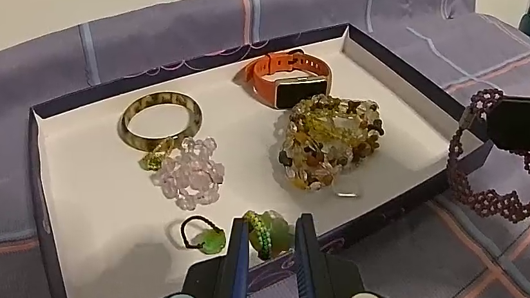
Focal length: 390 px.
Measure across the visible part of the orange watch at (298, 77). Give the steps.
True span ≈ 7.4 cm
Edges: (248, 86), (331, 72)
Span in the image = √((331 - 248)² + (86 - 72)²) = 84 px
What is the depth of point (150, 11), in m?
0.359
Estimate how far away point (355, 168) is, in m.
0.268
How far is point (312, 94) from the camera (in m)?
0.311
